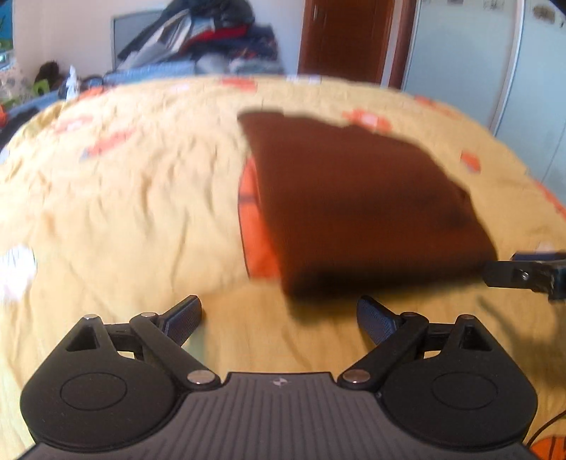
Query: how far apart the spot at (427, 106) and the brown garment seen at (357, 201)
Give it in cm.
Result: 68.5
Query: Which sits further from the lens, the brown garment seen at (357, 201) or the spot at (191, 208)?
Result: spot at (191, 208)
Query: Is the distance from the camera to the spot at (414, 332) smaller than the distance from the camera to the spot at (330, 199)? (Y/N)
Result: Y.
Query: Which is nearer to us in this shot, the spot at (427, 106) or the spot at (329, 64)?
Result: spot at (427, 106)
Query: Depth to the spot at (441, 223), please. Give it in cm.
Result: 17.3
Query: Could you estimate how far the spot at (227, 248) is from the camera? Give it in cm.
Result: 18.9
